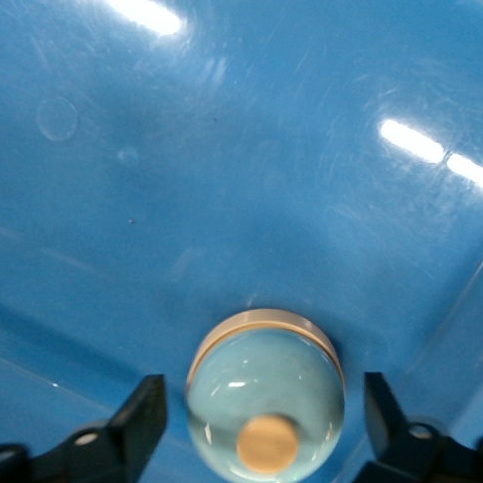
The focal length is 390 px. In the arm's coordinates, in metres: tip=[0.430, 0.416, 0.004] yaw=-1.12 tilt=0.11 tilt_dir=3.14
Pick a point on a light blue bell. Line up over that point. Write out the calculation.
Light blue bell: at (265, 404)
Spot straight below the gripper: (264, 384)
Error right in the image ≈ 0.004 m
Error up in the image ≈ 0.013 m (measured in the arm's xy plane; from this camera angle, the point appears below the landing spot)
Image right, in the arm's axes = (cos(yaw), sin(yaw)) = (cos(-1.12), sin(-1.12)) = (0.436, -0.900)
Image up, in the arm's axes = (-sin(yaw), cos(yaw)) = (0.900, 0.436)
Move = error right × image right + error up × image up = 0.004 × (0.436, -0.900) + 0.013 × (0.900, 0.436) = (0.013, 0.002) m
New position = tip + move = (0.430, 0.416) + (0.013, 0.002) = (0.443, 0.418) m
Length of the move = √(0.013² + 0.002²) = 0.013 m
Already lined up (within 0.02 m)? 0.013 < 0.02, so yes
